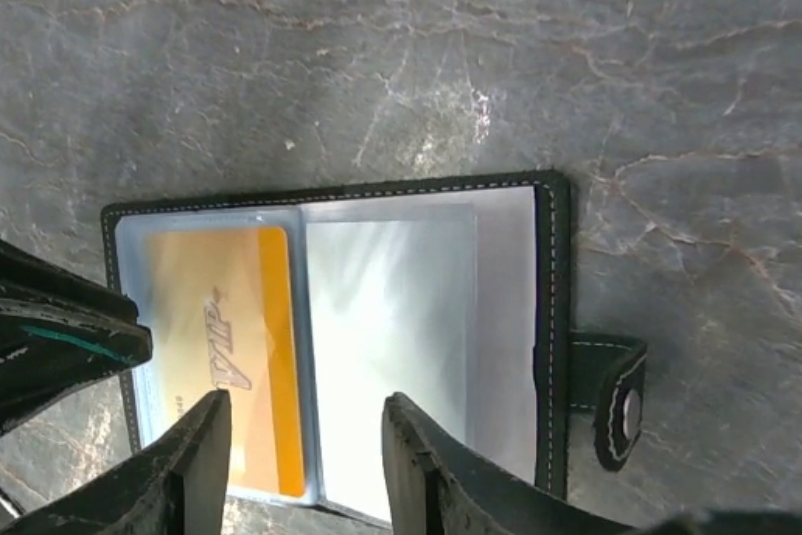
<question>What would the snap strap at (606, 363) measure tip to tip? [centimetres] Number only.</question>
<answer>3.3</answer>
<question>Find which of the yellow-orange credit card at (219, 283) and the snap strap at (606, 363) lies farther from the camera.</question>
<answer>yellow-orange credit card</answer>
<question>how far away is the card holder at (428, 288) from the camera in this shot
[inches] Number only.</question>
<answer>6.4</answer>
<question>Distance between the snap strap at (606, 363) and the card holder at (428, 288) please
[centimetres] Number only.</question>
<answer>4.8</answer>
